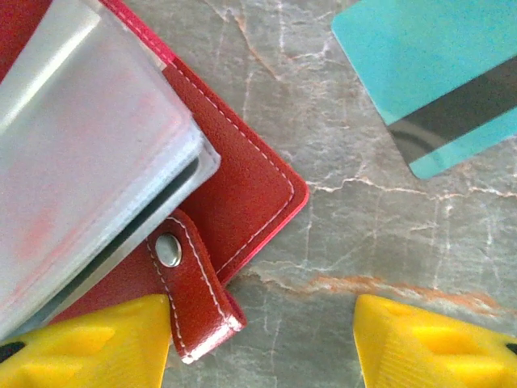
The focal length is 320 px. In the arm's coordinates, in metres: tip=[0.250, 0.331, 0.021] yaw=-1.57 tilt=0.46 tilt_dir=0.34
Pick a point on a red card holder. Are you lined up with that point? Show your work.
Red card holder: pixel (230, 217)
Going straight down, the gripper lands at: (265, 304)
Gap right in the picture: about -0.009 m
Gap up in the picture: about 0.028 m
Picture right, in the arm's axes = (cos(yaw), sin(yaw)) = (cos(-1.57), sin(-1.57)) = (0.001, -1.000)
Picture up, in the arm's axes = (-sin(yaw), cos(yaw)) = (1.000, 0.001)
Move = gap right * picture right + gap up * picture up = -0.009 * (0.001, -1.000) + 0.028 * (1.000, 0.001) = (0.028, 0.009) m
Goal = tip + move = (0.250, 0.331) + (0.028, 0.009) = (0.278, 0.340) m
Length of the move = sqrt(0.028^2 + 0.009^2) = 0.029 m
Lined up (within 0.02 m)? 0.029 >= 0.02, so no
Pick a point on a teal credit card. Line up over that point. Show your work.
Teal credit card: pixel (435, 62)
Going straight down, the gripper lands at: (265, 304)
Gap right in the picture: about 0.049 m
Gap up in the picture: about 0.071 m
Picture right, in the arm's axes = (cos(yaw), sin(yaw)) = (cos(-1.57), sin(-1.57)) = (0.001, -1.000)
Picture up, in the arm's axes = (-sin(yaw), cos(yaw)) = (1.000, 0.001)
Move = gap right * picture right + gap up * picture up = 0.049 * (0.001, -1.000) + 0.071 * (1.000, 0.001) = (0.071, -0.049) m
Goal = tip + move = (0.250, 0.331) + (0.071, -0.049) = (0.321, 0.282) m
Length of the move = sqrt(0.071^2 + (-0.049)^2) = 0.086 m
Lined up before the move (within 0.02 m)? 0.086 >= 0.02, so no
